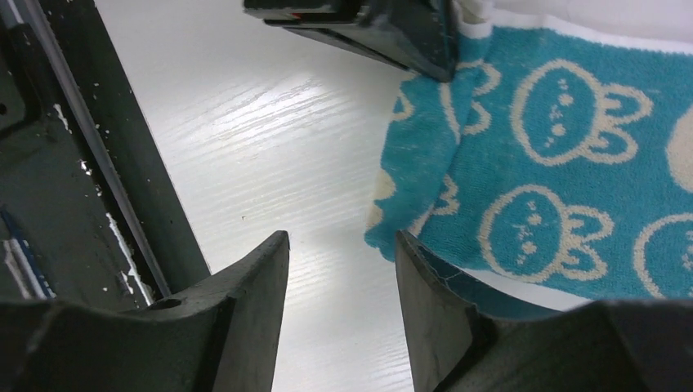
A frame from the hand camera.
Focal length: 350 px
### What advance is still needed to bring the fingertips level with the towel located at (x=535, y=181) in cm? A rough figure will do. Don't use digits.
four centimetres

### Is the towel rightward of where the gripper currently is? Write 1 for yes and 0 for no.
1

